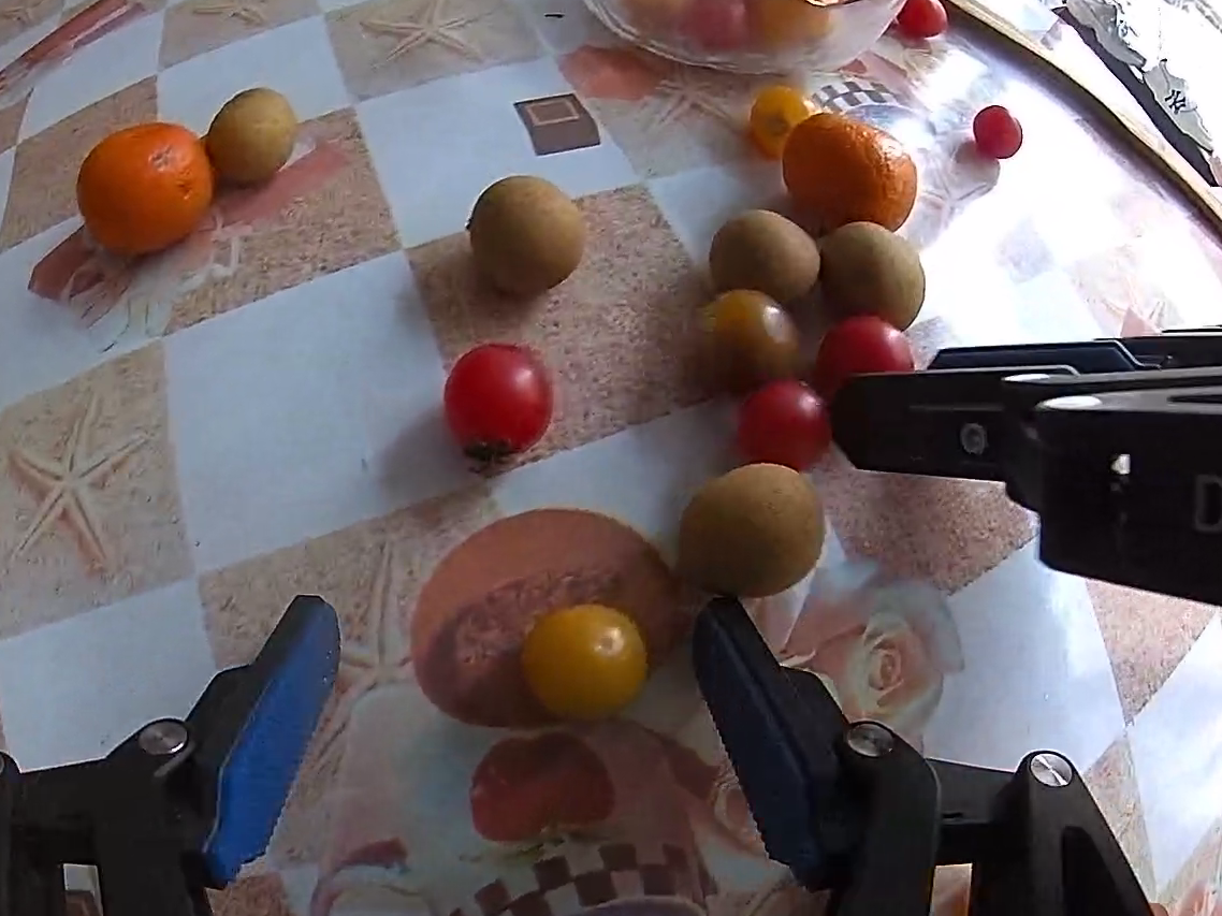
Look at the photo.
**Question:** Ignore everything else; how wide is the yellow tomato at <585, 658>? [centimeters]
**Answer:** 2 centimeters

